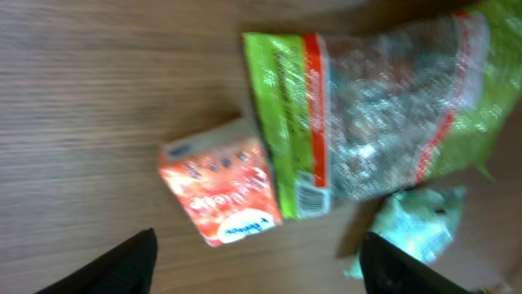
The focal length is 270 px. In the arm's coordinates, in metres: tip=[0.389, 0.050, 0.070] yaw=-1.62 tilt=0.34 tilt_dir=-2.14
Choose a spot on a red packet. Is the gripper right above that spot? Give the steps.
Red packet: at (213, 162)
Spot straight below the gripper: (226, 152)
Gap right in the picture ≈ -0.008 m
Gap up in the picture ≈ -0.005 m
Picture right, in the arm's axes = (cos(yaw), sin(yaw)) = (cos(-1.62), sin(-1.62)) = (-0.049, -0.999)
Picture up, in the arm's axes = (-sin(yaw), cos(yaw)) = (0.999, -0.049)
Move = gap right × picture right + gap up × picture up = -0.008 × (-0.049, -0.999) + (-0.005) × (0.999, -0.049) = (-0.005, 0.008) m
Goal = tip + move = (0.389, 0.050) + (-0.005, 0.008) = (0.384, 0.058) m
Distance to move = √((-0.005)² + 0.008²) = 0.009 m
Lined up (within 0.02 m)? 0.009 < 0.02, so yes
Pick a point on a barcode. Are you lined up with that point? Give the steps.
Barcode: at (312, 196)
Spot straight below the gripper: (226, 152)
Gap right in the picture ≈ 0.056 m
Gap up in the picture ≈ -0.046 m
Picture right, in the arm's axes = (cos(yaw), sin(yaw)) = (cos(-1.62), sin(-1.62)) = (-0.049, -0.999)
Picture up, in the arm's axes = (-sin(yaw), cos(yaw)) = (0.999, -0.049)
Move = gap right × picture right + gap up × picture up = 0.056 × (-0.049, -0.999) + (-0.046) × (0.999, -0.049) = (-0.049, -0.054) m
Goal = tip + move = (0.389, 0.050) + (-0.049, -0.054) = (0.340, -0.004) m
Distance to move = √((-0.049)² + (-0.054)²) = 0.073 m
Lined up (within 0.02 m)? 0.073 ≥ 0.02, so no
